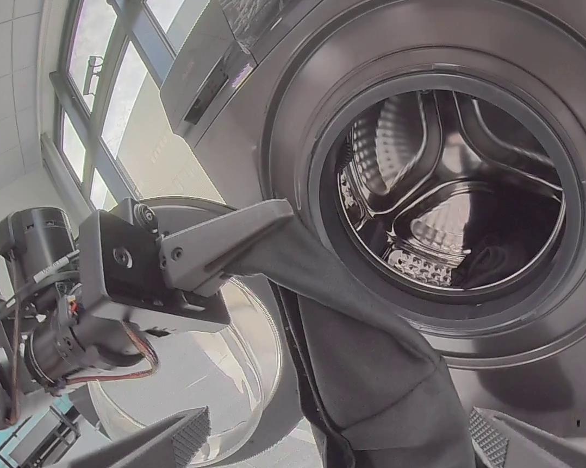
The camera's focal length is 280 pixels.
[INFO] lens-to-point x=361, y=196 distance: 66 centimeters
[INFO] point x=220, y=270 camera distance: 16 centimeters
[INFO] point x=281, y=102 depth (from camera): 32 centimeters
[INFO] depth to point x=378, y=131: 57 centimeters
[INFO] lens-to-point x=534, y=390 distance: 27 centimeters
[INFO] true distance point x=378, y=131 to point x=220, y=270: 52 centimeters
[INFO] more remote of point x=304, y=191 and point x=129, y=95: point x=129, y=95
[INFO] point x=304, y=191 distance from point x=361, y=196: 33 centimeters
